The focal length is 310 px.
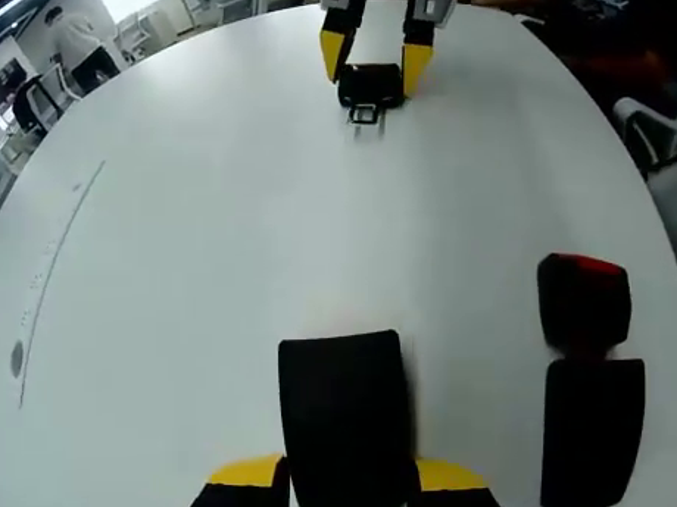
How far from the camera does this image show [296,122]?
0.765 feet

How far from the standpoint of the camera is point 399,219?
0.568 feet

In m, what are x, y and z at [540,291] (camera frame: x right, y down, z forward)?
(0.105, 0.016, 0.136)

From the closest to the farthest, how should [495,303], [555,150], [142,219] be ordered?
[495,303], [555,150], [142,219]

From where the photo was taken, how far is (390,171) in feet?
0.632

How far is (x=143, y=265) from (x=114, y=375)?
0.079 meters

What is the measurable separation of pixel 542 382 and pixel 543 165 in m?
0.150

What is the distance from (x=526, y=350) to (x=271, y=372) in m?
0.127

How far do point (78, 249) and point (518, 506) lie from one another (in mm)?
378

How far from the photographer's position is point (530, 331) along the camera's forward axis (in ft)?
0.432

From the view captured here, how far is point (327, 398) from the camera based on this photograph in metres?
0.096

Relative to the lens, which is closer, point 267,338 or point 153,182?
point 267,338

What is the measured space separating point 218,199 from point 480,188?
0.564ft

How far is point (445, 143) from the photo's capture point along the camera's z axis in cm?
20.0

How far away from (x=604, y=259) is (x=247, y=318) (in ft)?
0.713

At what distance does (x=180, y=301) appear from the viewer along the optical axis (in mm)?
170

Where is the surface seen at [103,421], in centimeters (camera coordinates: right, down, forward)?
(-15.6, 10.1, 13.8)

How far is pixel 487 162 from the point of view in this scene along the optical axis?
18.8 centimetres

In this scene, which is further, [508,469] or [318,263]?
[318,263]

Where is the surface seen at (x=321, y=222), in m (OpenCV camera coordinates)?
(-0.010, -0.018, 0.180)

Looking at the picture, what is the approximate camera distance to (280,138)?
0.741ft

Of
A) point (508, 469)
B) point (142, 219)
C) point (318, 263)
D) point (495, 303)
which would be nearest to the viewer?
point (508, 469)
